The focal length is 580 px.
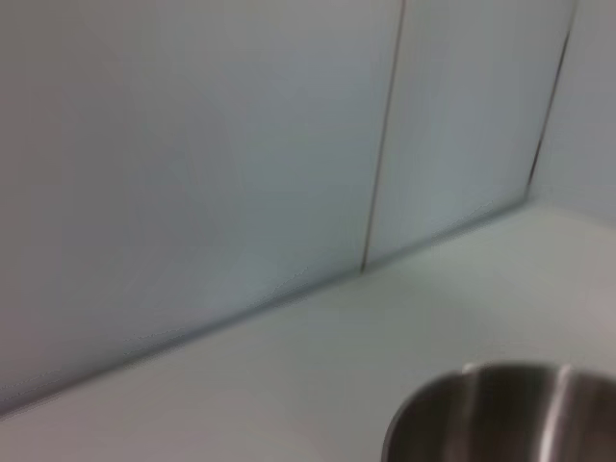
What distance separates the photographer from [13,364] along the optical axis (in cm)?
40.4

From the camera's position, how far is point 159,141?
0.415 meters

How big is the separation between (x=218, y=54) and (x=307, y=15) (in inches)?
3.48

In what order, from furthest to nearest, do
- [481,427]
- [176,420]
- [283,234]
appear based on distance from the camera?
[283,234] → [176,420] → [481,427]

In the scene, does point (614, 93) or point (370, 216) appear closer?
point (370, 216)

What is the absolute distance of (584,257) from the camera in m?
0.715

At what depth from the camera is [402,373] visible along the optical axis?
1.563 feet

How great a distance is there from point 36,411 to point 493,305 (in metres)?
0.420

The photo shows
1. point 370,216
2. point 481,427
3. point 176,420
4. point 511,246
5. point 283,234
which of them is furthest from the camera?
point 511,246

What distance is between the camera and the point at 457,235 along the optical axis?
751mm

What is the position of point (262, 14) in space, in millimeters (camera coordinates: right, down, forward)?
(-29, -161, 434)

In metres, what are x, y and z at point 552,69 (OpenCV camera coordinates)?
(0.338, -0.221, 0.796)

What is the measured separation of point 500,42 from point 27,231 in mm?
546

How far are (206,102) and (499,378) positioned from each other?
0.893ft

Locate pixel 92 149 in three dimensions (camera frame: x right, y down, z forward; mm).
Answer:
(-136, -55, 384)

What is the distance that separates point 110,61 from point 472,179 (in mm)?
515

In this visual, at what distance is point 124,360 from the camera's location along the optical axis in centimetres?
46.7

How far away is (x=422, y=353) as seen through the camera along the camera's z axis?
1.654ft

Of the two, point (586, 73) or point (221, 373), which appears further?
point (586, 73)

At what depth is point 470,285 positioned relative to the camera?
626mm

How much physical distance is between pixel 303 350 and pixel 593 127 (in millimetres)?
555

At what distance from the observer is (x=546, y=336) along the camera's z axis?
21.43 inches
